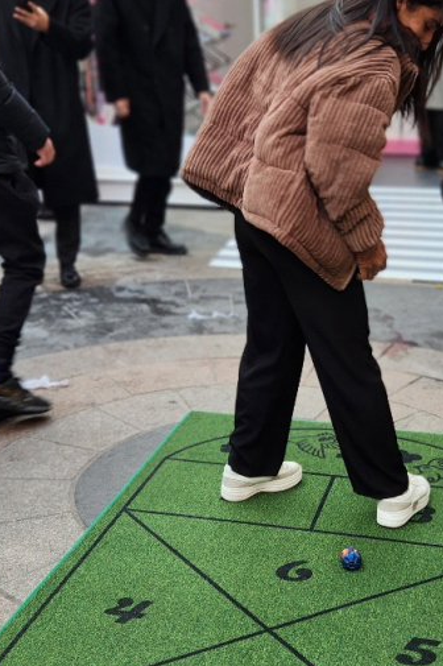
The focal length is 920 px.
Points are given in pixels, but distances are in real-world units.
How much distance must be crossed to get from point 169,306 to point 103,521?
2.36m

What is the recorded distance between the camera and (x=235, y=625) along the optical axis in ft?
8.13

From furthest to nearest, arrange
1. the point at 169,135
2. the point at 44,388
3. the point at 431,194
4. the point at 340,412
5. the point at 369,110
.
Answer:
1. the point at 431,194
2. the point at 169,135
3. the point at 44,388
4. the point at 340,412
5. the point at 369,110

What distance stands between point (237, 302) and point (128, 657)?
3.08 m

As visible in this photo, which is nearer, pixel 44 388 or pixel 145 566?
pixel 145 566

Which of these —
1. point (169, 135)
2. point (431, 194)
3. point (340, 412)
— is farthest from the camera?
point (431, 194)

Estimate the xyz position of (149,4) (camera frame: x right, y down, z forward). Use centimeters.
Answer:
(-43, -200, 558)

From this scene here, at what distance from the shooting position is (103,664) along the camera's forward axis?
2369 mm

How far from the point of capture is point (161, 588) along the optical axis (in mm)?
2656

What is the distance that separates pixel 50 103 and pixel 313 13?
312 centimetres

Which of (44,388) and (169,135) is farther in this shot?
(169,135)

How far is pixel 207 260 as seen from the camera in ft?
20.2

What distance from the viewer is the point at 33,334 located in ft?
16.0

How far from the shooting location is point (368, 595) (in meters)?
2.58

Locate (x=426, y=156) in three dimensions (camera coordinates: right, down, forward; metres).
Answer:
(1.96, -1.69, 8.64)

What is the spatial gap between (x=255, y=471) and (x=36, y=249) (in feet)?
4.31

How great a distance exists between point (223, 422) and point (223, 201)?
1.26 metres

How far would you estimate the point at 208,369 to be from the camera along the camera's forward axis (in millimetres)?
4302

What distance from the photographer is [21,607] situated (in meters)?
2.62

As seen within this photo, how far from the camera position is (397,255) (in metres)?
6.23

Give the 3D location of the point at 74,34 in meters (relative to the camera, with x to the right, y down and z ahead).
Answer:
(-0.82, -1.66, 5.16)

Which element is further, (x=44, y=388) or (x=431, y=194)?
(x=431, y=194)

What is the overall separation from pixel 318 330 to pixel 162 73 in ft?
11.8
